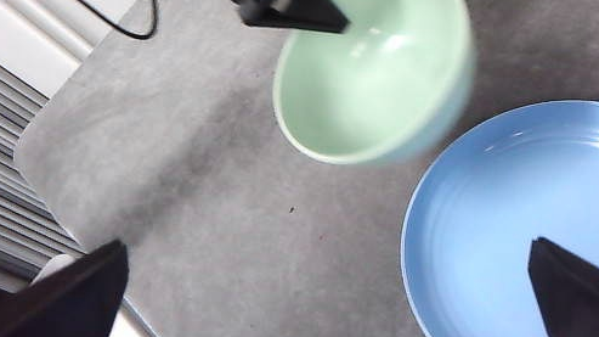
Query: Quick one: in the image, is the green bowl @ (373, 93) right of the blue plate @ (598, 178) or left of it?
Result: left
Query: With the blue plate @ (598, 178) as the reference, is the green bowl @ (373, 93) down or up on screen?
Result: up
